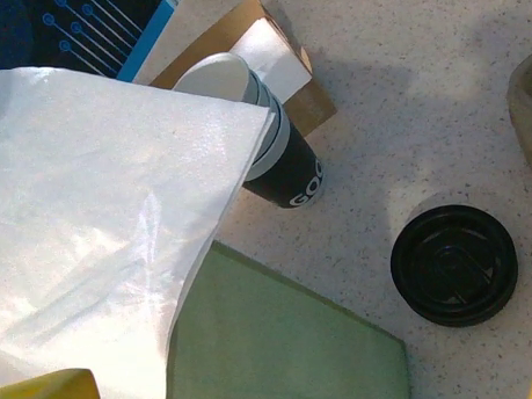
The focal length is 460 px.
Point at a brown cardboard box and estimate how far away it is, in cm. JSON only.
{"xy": [310, 107], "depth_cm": 49.2}
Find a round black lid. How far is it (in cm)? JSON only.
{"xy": [454, 259], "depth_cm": 35.1}
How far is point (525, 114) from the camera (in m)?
0.311
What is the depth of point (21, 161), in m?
0.200
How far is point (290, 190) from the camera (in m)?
0.435
